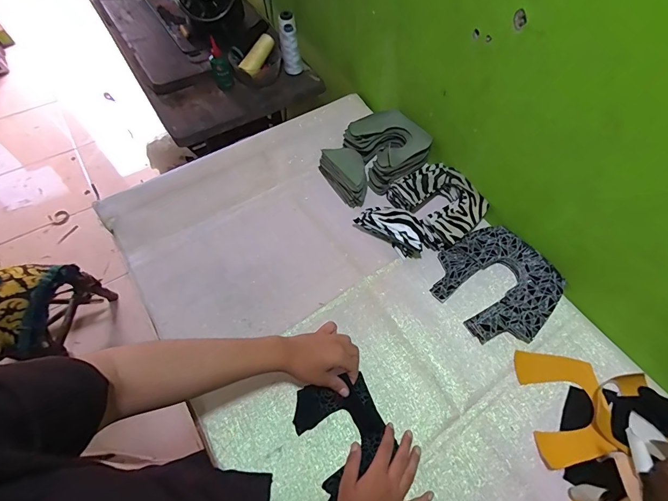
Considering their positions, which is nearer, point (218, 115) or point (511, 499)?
point (511, 499)

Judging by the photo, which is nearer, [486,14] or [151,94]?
[486,14]

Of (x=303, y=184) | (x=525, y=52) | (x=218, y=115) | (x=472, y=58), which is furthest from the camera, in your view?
(x=218, y=115)

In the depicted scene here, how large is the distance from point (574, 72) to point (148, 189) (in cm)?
74.5

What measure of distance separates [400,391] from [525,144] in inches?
16.77

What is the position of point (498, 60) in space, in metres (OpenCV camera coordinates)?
(0.241, -0.278, 0.516)

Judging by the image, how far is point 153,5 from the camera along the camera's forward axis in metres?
1.096

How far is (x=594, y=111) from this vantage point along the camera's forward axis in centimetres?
43.3

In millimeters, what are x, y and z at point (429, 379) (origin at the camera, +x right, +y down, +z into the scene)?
(149, 199, 560)

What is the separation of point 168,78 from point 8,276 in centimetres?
74.8

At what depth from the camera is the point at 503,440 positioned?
514 millimetres

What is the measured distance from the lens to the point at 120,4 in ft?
3.648

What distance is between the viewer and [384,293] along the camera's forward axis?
2.078 ft

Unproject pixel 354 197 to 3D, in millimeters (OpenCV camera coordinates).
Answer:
(41, -101, 702)

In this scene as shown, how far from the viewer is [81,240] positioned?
165.2cm

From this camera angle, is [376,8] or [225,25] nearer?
[376,8]

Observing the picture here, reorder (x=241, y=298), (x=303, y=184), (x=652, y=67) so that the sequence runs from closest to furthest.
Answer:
(x=652, y=67), (x=241, y=298), (x=303, y=184)

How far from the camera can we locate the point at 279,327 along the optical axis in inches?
24.32

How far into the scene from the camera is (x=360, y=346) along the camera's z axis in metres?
0.589

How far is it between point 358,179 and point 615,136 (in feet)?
1.301

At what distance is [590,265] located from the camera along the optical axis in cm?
54.9

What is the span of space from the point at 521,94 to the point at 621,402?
0.478 meters

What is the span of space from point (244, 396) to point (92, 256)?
54.45 inches
